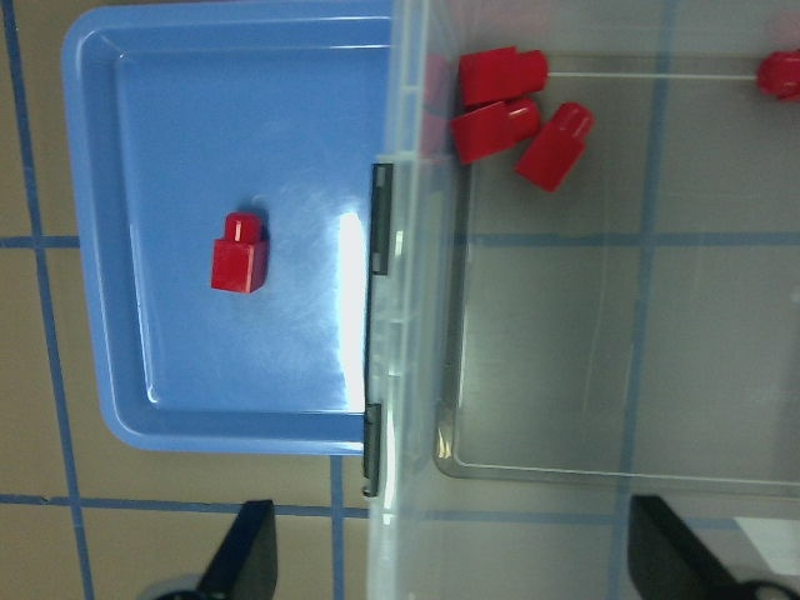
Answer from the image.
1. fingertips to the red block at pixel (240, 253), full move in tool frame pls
left 134 millimetres, up 63 millimetres, forward 274 millimetres
